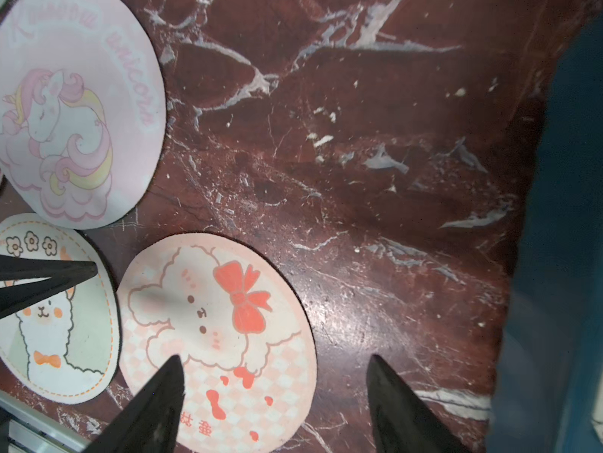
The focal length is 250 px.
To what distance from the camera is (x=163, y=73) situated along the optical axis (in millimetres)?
172

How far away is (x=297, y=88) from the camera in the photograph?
0.162 meters

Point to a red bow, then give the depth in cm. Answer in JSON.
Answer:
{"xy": [248, 311], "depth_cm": 18.8}

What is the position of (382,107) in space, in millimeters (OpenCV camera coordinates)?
(47, -66, 158)

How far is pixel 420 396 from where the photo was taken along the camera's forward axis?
18.1cm

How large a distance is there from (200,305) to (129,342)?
8.2cm

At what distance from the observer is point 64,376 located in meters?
0.224

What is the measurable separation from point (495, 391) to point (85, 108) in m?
0.333

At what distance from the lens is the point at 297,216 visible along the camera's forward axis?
174 millimetres

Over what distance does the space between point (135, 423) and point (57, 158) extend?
0.770 feet

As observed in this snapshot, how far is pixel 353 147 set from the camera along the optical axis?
0.163m

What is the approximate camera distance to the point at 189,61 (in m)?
0.168

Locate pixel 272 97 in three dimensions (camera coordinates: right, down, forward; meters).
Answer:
(-0.020, -0.079, 0.165)

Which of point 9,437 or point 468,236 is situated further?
point 9,437

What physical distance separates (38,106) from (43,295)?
5.95 inches

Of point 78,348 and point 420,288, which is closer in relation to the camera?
point 420,288

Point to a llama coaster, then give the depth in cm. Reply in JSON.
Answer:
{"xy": [54, 332], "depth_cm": 21.8}

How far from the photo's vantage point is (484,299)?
0.167 metres

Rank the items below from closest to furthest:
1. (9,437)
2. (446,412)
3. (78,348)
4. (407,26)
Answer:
(407,26) → (446,412) → (78,348) → (9,437)
